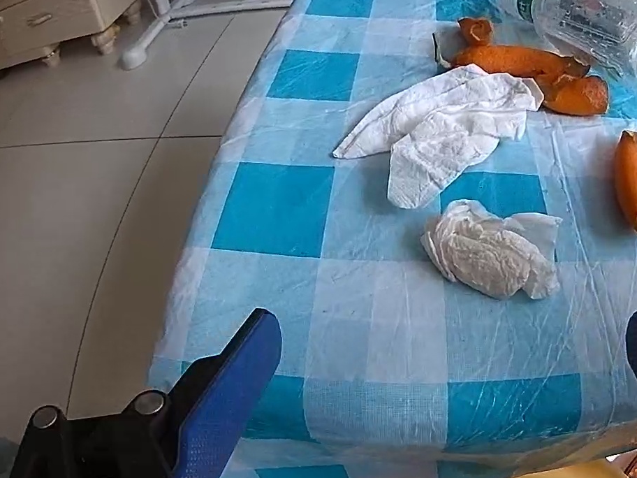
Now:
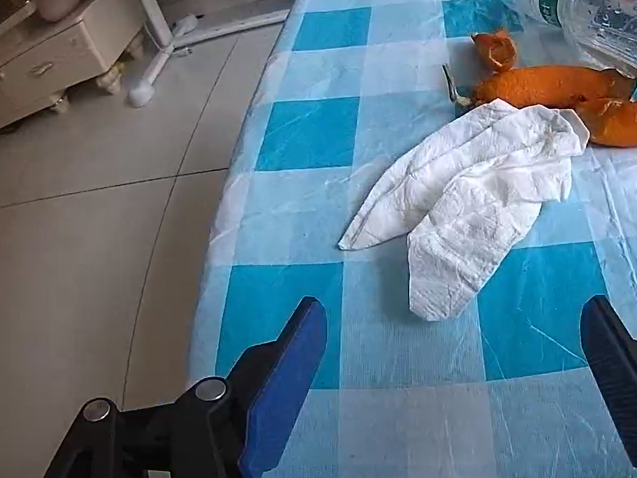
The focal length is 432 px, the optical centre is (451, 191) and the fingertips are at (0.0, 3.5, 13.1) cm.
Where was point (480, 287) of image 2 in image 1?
[445, 186]
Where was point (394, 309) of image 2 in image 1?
[373, 203]
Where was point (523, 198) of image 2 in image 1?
[485, 132]
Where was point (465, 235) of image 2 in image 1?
[437, 150]
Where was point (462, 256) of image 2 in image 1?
[433, 164]
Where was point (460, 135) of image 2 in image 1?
[440, 87]
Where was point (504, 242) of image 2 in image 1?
[467, 158]
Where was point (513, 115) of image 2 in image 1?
[483, 77]
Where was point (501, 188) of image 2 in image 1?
[468, 123]
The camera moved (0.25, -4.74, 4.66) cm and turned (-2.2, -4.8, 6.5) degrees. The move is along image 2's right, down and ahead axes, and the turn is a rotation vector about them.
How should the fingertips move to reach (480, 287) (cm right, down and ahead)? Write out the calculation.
Match in image 1: (445, 186)
Lens distortion: small
With the camera's turn undone = (445, 186) rotated by (2.2, 4.8, -6.5) degrees = (480, 168)
Parallax in y = 168 - 287 = -119 px
Pixels from centre = 168 - 191 = -23 px
Depth = (focal length × move down - pixels from centre × move ahead) / parallax = (432 × (-4.74) - (-23) × 4.66) / (-119) = (-2047.68 - (-107.18)) / (-119) = -1940.5 / (-119) = 16.3 cm
Right of the camera = (x - centre x) × depth / focal length = (480 - 451) × 16.3 / 432 = 1.1 cm
Down from the camera = (y - centre y) × depth / focal length = (287 - 191) × 16.3 / 432 = 3.6 cm
From the fingertips = (right, down, depth) - fingertips = (1.1, 3.6, 16.3) - (0.0, 3.5, 13.1) = (1.1, 0.1, 3.2) cm
Would the fingertips close on that exact spot? no
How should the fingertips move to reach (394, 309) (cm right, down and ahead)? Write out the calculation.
Match in image 1: (373, 203)
Lens distortion: small
With the camera's turn undone = (373, 203) rotated by (2.2, 4.8, -6.5) degrees = (411, 193)
Parallax in y = 193 - 309 = -116 px
Pixels from centre = 193 - 191 = 2 px
Depth = (focal length × move down - pixels from centre × move ahead) / parallax = (432 × (-4.74) - 2 × 4.66) / (-116) = (-2047.68 - 9.32) / (-116) = -2057 / (-116) = 17.7 cm
Right of the camera = (x - centre x) × depth / focal length = (394 - 451) × 17.7 / 432 = -2.3 cm
Down from the camera = (y - centre y) × depth / focal length = (309 - 191) × 17.7 / 432 = 4.8 cm
From the fingertips = (right, down, depth) - fingertips = (-2.3, 4.8, 17.7) - (0.0, 3.5, 13.1) = (-2.3, 1.3, 4.6) cm
Would the fingertips close on that exact spot? no
